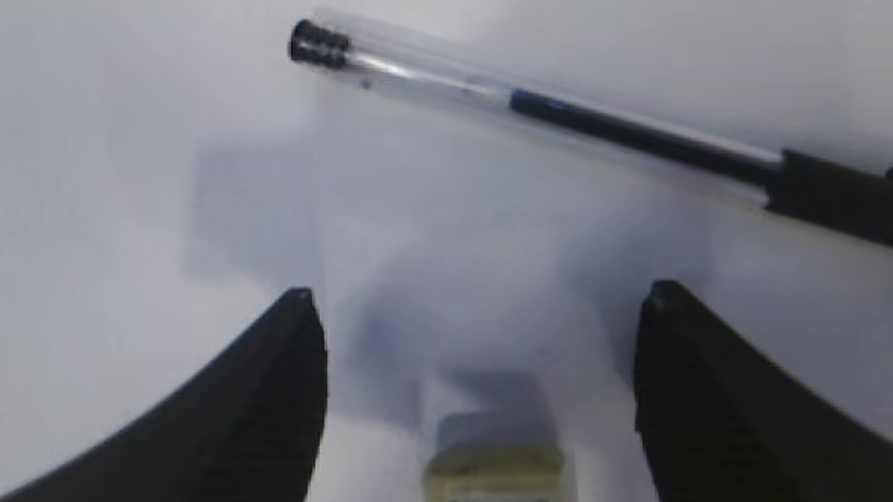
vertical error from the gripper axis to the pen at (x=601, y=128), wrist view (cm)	2.5 up
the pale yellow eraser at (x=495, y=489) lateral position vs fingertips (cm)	0.3 right
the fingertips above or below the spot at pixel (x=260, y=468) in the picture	above
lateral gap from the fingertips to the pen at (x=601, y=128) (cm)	2.2 right
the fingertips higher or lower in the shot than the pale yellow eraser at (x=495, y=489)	higher
